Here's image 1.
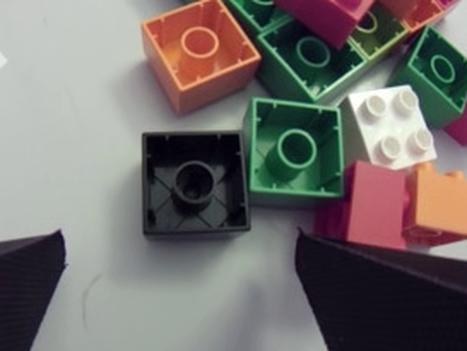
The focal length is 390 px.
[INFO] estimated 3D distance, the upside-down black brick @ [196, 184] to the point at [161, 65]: 1.7 in
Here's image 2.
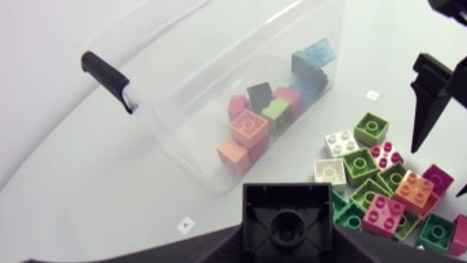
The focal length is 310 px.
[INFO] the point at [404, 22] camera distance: 19.3 in
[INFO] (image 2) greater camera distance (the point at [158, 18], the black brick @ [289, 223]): The point at [158, 18]
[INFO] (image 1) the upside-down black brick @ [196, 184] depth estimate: 4.8 in
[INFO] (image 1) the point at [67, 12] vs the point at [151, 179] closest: The point at [151, 179]
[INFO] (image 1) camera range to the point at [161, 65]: 5.0 in
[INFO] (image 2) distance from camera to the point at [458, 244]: 8.4 in
